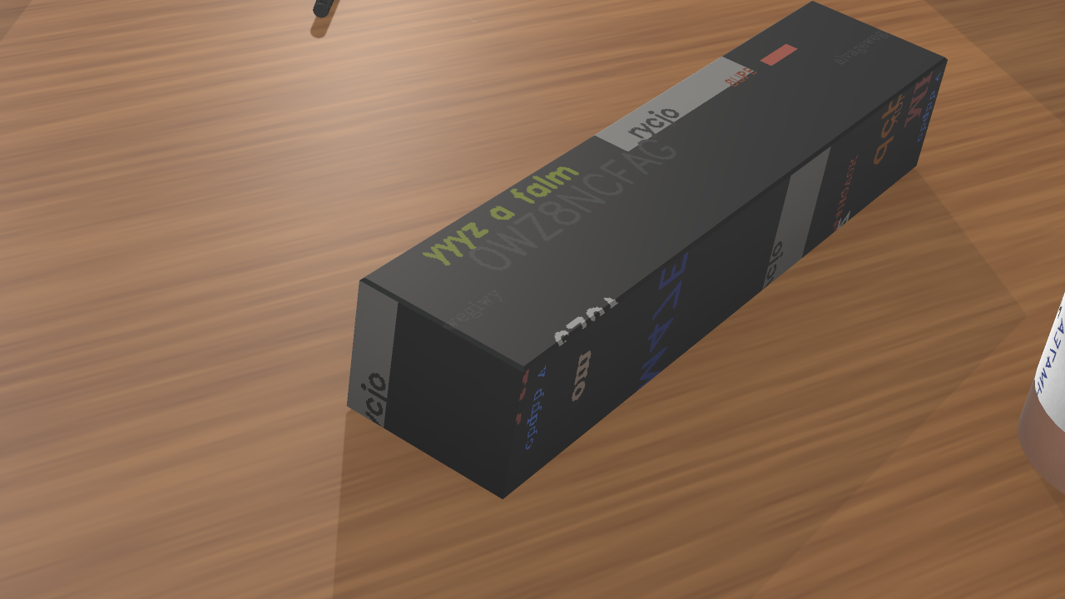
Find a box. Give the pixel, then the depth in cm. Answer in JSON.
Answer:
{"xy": [634, 245], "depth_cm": 44.6}

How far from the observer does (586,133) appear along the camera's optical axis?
0.559 meters

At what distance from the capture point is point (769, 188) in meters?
0.476

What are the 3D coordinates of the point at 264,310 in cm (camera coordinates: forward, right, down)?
(46.9, -6.5, 0.3)

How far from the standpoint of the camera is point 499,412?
1.353ft

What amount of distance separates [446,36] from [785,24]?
109 millimetres

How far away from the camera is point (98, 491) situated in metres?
0.410

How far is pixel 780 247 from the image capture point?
0.500 meters

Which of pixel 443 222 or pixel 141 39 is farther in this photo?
pixel 141 39

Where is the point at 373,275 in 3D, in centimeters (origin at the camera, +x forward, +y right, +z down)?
(42.2, -3.5, -0.5)

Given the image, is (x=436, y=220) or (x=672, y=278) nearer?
(x=672, y=278)

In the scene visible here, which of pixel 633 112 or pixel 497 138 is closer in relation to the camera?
pixel 633 112

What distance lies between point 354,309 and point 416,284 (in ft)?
0.183

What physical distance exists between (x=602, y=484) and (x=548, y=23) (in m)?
0.220

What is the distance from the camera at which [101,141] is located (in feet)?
1.707

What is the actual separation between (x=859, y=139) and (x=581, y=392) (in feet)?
0.422

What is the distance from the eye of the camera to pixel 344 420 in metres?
0.439

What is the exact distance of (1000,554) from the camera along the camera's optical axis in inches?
17.02
